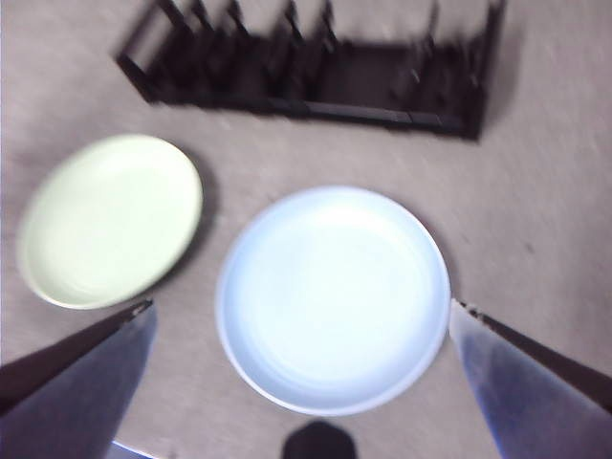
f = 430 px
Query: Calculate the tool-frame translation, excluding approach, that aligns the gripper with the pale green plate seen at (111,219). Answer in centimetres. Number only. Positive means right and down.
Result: [-22.2, 9.1]
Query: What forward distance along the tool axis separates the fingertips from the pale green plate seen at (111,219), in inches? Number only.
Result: 13.5
